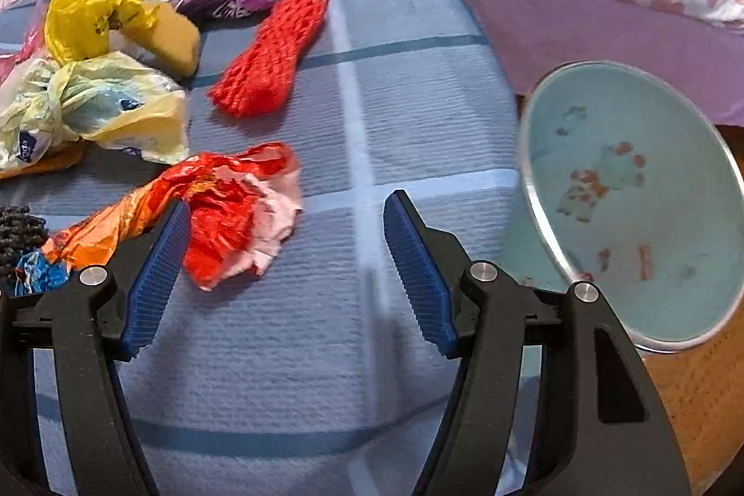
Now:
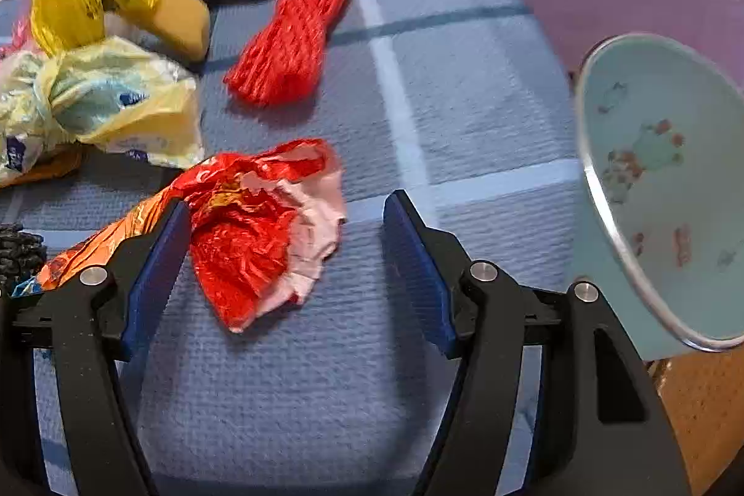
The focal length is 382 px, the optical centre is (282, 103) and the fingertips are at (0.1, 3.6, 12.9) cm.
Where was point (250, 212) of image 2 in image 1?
[222, 197]
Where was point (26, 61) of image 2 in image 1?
[39, 67]
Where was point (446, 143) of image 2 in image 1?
[393, 152]
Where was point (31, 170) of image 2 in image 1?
[38, 162]
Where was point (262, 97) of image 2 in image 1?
[240, 108]
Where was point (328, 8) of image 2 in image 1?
[302, 35]
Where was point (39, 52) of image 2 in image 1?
[51, 60]
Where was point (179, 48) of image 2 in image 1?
[172, 64]
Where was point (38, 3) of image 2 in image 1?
[51, 18]
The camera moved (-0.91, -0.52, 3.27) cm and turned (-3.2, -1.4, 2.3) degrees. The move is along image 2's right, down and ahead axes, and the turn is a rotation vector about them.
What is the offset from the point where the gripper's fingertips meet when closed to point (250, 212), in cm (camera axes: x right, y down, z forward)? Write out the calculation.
Match in image 1: (222, 197)
Lens distortion: small
Corrected for the turn = (222, 197) rotated by (3.2, 1.4, -2.3) degrees = (236, 176)
Shift in y = 176 - 212 = -36 px
Pixels from centre = 176 - 103 = 73 px
Depth = (focal length * move down - pixels from centre * move ahead) / shift = (382 * (-0.52) - 73 * 3.27) / (-36) = (-198.64 - 238.71) / (-36) = -437.35 / (-36) = 12.1 cm
Right of the camera = (x - centre x) * depth / focal length = (250 - 282) * 12.1 / 382 = -1.0 cm
Down from the camera = (y - centre y) * depth / focal length = (212 - 103) * 12.1 / 382 = 3.5 cm
Offset = (right, down, depth) - fingertips = (-1.0, 3.5, 12.1) - (0.1, 3.6, 12.9) = (-1.1, -0.1, -0.8) cm
If I closed now, would that point be between the fingertips? yes
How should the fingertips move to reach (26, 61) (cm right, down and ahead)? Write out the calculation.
Match in image 1: (39, 67)
Lens distortion: too large to triangulate
Estimated depth ~ 16.4 cm
Right of the camera ~ -13.3 cm
Down from the camera ~ -2.2 cm
Offset = (right, down, depth) - fingertips = (-13.3, -2.2, 16.4) - (0.1, 3.6, 12.9) = (-13.4, -5.8, 3.5) cm
If I closed now, would that point be between the fingertips? no
